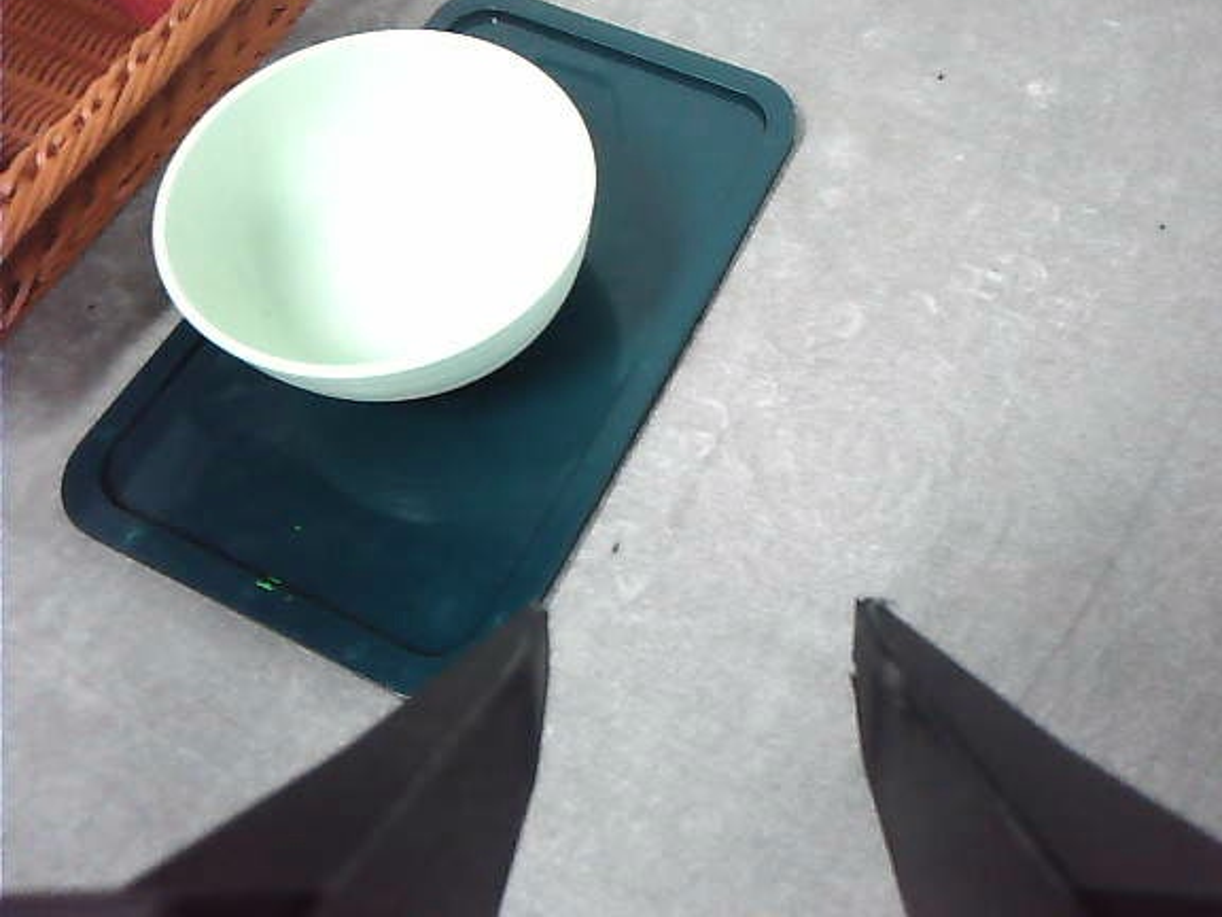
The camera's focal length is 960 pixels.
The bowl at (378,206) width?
I'd put it at 12.7 cm.

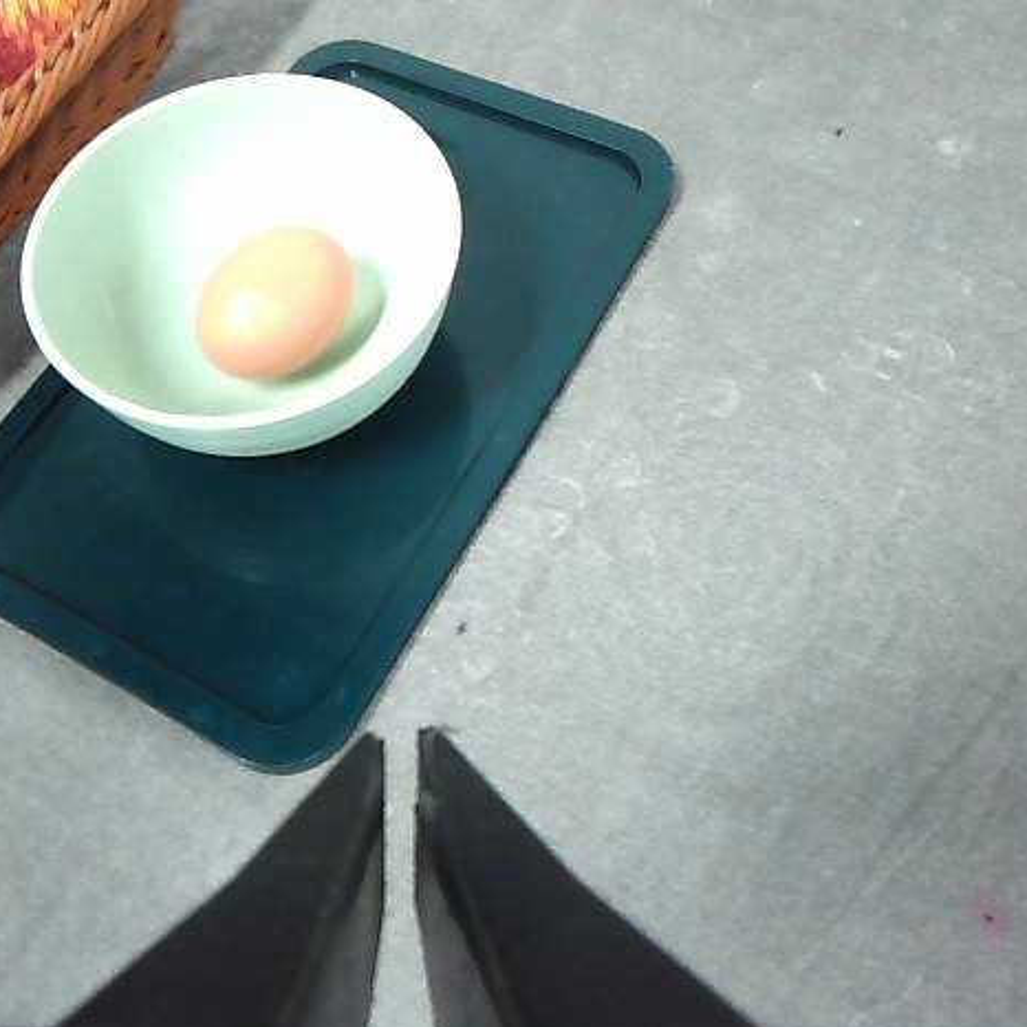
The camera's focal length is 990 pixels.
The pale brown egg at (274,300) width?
I'd put it at 5.7 cm.

